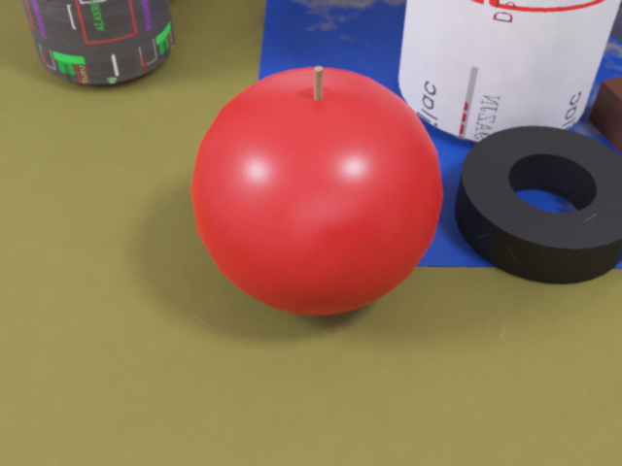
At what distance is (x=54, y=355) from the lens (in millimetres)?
247

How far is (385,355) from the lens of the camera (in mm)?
248

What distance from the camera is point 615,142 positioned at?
0.319m

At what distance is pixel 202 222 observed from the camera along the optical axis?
22.9cm

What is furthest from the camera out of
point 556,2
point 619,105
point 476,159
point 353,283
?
point 619,105

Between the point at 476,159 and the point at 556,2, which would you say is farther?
the point at 476,159

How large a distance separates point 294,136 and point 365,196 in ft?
0.086

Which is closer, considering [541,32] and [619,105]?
[541,32]

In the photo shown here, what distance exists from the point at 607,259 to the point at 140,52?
0.215 m

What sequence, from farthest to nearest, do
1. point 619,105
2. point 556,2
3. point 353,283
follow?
point 619,105, point 556,2, point 353,283

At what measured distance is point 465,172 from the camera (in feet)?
0.920

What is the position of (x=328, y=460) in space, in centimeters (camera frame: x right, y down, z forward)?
(0.5, 6.7, 22.2)

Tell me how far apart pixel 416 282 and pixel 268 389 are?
2.66 inches

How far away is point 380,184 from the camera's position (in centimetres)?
21.0

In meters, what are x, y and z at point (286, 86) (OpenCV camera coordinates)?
(-0.007, -0.044, 0.225)

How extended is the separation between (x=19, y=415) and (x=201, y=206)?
0.086 metres

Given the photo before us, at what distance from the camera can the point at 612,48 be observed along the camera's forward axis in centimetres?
37.3

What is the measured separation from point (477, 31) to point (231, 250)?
13.1 cm

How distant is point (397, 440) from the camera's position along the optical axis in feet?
0.744

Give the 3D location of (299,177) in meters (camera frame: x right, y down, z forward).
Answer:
(-0.003, -0.015, 0.207)

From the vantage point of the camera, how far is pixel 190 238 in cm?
28.3

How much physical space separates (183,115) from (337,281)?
0.491 ft
